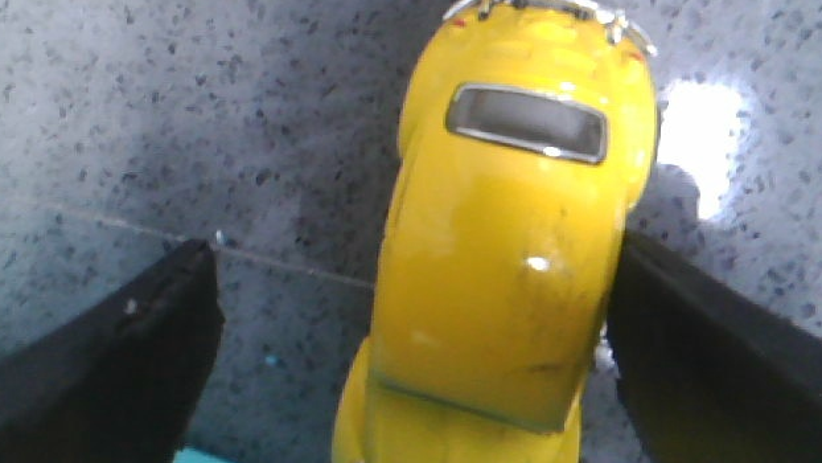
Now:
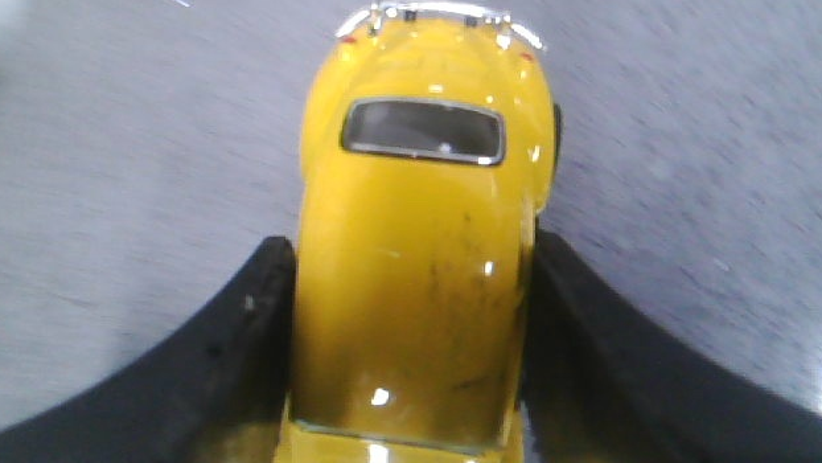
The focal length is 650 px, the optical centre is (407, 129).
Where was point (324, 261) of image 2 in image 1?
moved
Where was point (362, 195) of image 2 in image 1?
moved
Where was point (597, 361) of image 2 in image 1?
on the gripper
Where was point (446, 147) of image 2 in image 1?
moved
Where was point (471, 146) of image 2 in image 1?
moved
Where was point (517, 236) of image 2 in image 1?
moved
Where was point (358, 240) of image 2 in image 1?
moved
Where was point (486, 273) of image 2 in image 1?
moved
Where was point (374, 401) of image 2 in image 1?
moved
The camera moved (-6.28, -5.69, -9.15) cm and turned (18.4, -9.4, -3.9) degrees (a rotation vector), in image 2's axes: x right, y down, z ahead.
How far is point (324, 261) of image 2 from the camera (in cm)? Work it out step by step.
Match in image 1: it moved, so can't triangulate
Estimated depth ≈ 9.7 cm
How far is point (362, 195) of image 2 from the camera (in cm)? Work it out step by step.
Match in image 1: it moved, so can't triangulate
Estimated depth ≈ 9.7 cm
